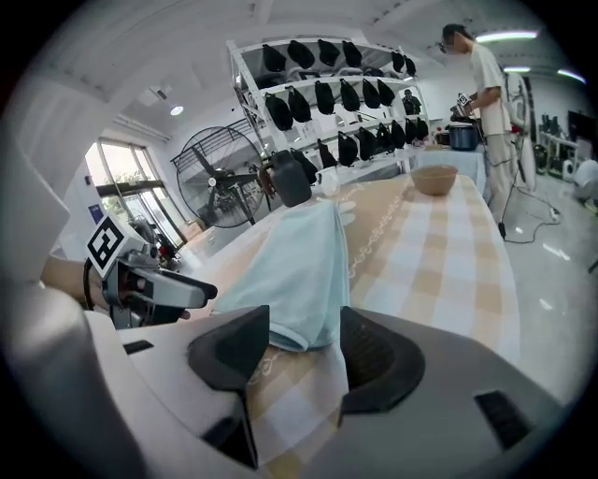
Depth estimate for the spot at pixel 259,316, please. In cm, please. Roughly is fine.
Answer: approx. 8 centimetres
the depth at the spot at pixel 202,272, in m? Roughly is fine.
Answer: approx. 0.40 metres
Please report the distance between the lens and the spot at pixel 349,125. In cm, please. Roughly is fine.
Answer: approx. 91 centimetres
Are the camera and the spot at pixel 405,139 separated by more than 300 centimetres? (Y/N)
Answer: N
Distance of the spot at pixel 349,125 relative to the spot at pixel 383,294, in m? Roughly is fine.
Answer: approx. 1.26 metres
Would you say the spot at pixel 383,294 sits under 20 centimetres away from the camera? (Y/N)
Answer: Y
